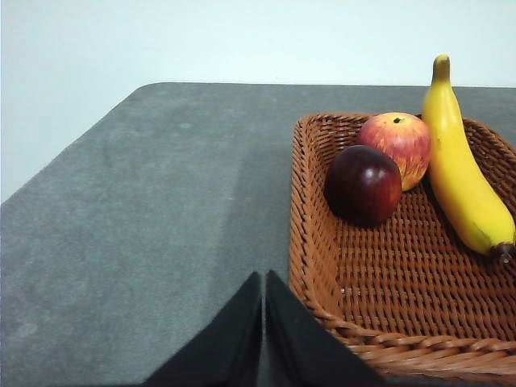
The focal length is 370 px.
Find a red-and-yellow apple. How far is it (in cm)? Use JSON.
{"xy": [397, 145], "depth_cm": 32.5}
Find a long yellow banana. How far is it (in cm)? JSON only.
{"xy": [459, 169], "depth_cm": 31.9}
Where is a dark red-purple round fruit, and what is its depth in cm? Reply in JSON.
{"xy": [363, 184], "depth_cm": 29.0}
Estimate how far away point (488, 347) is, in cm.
16.4
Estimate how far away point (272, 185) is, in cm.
38.8
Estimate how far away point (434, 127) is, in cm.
34.8
